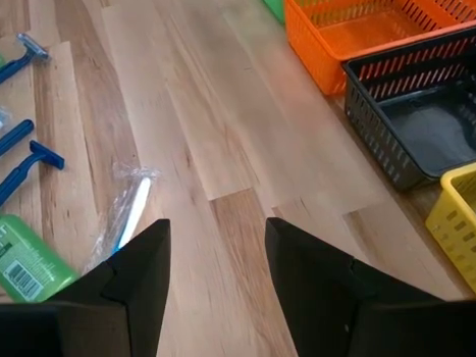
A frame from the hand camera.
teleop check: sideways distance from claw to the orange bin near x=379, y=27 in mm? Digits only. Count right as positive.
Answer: 187
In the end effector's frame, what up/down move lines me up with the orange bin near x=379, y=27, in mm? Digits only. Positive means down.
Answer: -79
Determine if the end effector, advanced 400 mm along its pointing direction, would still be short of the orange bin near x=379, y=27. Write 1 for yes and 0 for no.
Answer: 0
